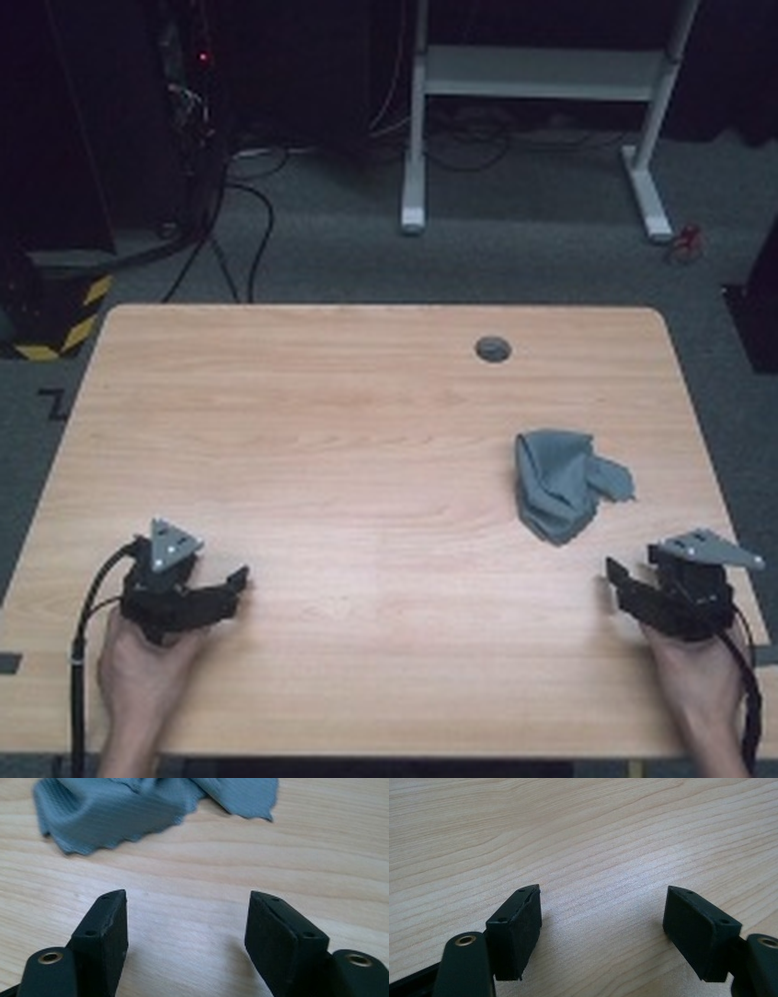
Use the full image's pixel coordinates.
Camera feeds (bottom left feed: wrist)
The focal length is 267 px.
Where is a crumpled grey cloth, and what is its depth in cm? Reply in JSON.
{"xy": [139, 798], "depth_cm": 13.1}
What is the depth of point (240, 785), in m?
0.158
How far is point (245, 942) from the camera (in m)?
0.112
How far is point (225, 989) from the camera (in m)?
0.103
